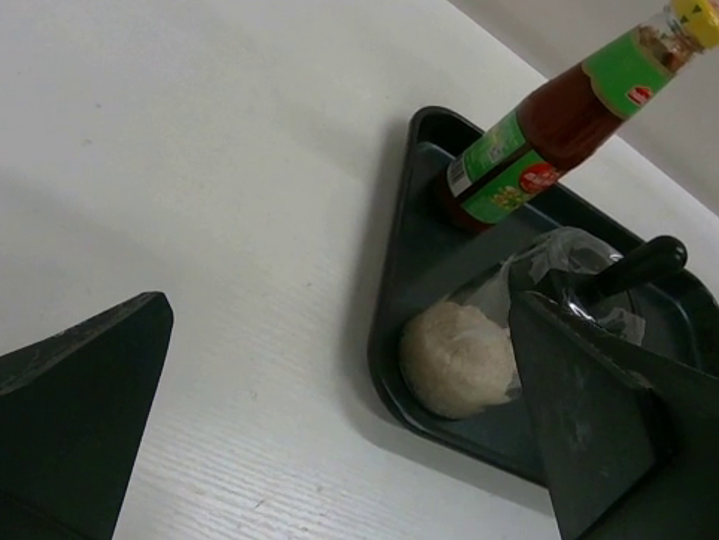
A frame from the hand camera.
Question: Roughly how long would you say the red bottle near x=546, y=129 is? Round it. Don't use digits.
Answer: Nineteen centimetres

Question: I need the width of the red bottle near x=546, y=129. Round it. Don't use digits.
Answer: Five centimetres

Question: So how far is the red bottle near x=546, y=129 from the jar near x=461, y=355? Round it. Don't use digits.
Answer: Fourteen centimetres

